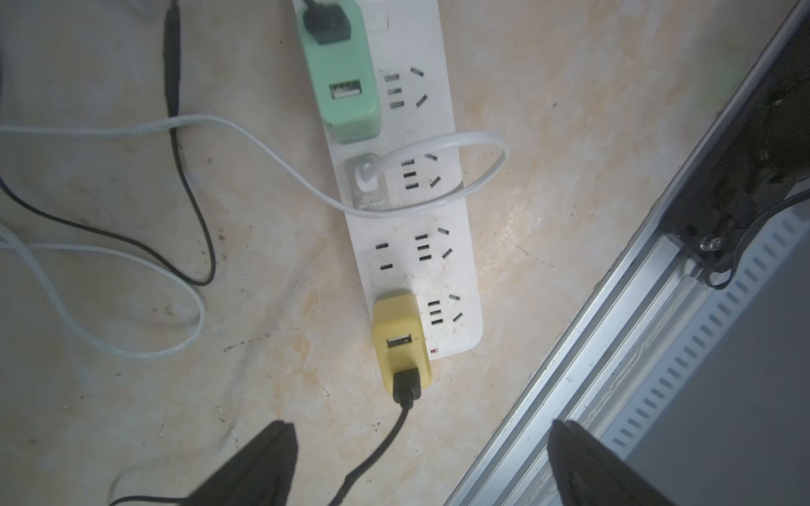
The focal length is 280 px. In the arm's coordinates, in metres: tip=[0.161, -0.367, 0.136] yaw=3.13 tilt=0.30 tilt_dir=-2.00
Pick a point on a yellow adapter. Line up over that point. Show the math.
Yellow adapter: at (400, 337)
Spot straight below the gripper: (395, 339)
Offset right in the image ~ 0.004 m
Offset up in the image ~ 0.001 m
Image right, in the arm's axes = (cos(yaw), sin(yaw)) = (cos(3.13), sin(3.13)) = (-1.000, 0.012)
Image up, in the arm's axes = (-sin(yaw), cos(yaw)) = (-0.012, -1.000)
Move = offset right * image right + offset up * image up = 0.004 * (-1.000, 0.012) + 0.001 * (-0.012, -1.000) = (-0.004, -0.001) m
Target = tip + move = (0.161, -0.367) + (-0.004, -0.001) = (0.157, -0.368) m
Length of the move = sqrt((-0.004)**2 + (-0.001)**2) = 0.004 m
Lined up before the move (within 0.02 m)? 0.004 < 0.02, so yes
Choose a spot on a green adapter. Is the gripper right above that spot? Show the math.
Green adapter: at (346, 79)
Spot straight below the gripper: (395, 339)
Offset right in the image ~ -0.018 m
Offset up in the image ~ 0.112 m
Image right, in the arm's axes = (cos(yaw), sin(yaw)) = (cos(3.13), sin(3.13)) = (-1.000, 0.012)
Image up, in the arm's axes = (-sin(yaw), cos(yaw)) = (-0.012, -1.000)
Move = offset right * image right + offset up * image up = -0.018 * (-1.000, 0.012) + 0.112 * (-0.012, -1.000) = (0.017, -0.112) m
Target = tip + move = (0.161, -0.367) + (0.017, -0.112) = (0.178, -0.479) m
Length of the move = sqrt(0.017**2 + (-0.112)**2) = 0.113 m
Lined up (within 0.02 m)? 0.113 >= 0.02, so no
